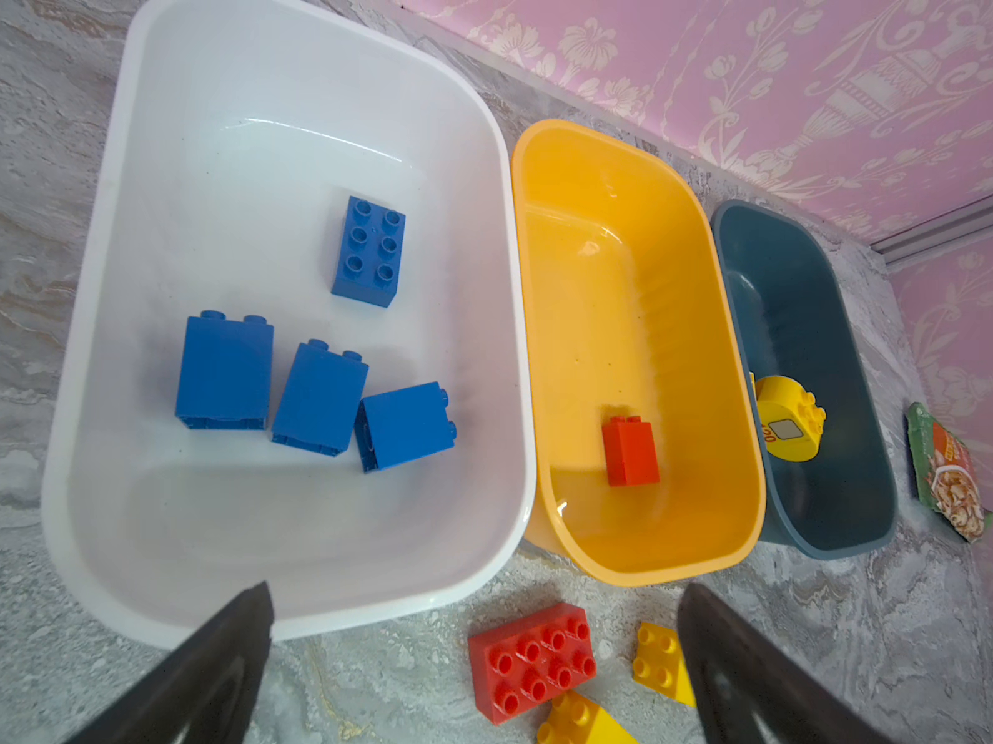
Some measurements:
Is the small red lego at (631, 461)'s width under 0.6 inches? Write 1 for yes and 0 for no.
0
I want the one farther from the camera, the blue lego at (223, 394) or the yellow brick at (661, 672).
the yellow brick
How far apart are the small red lego at (631, 461) and the blue lego at (223, 394) in real space, point to point?
9.2 inches
